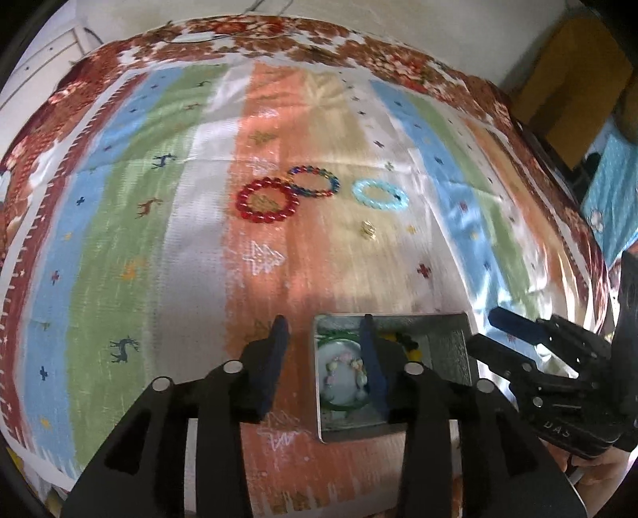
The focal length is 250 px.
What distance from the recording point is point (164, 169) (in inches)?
10.14

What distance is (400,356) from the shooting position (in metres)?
0.085

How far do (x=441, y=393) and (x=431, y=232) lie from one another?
29.4cm

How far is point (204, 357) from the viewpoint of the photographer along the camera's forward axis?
0.595 feet

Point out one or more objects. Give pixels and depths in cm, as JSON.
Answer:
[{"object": "shiny striped cloth", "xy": [191, 247], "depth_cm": 22.4}]

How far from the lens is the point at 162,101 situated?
322 mm

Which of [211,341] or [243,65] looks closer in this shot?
[211,341]

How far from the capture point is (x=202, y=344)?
0.186 meters

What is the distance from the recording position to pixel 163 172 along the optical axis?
255 mm

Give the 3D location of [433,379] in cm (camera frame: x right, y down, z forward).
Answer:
(3.7, 3.9, 7.0)

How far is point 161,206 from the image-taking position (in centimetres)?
23.5

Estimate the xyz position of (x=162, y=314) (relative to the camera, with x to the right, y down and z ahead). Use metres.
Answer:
(-0.146, 0.047, 0.186)

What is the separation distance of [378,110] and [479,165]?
0.292 m

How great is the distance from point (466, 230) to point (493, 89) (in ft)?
3.394

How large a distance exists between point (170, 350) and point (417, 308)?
0.845 ft

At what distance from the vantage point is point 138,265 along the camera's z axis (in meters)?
0.198

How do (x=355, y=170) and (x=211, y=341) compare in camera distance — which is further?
(x=355, y=170)

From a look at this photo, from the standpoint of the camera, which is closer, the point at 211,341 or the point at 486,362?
the point at 486,362
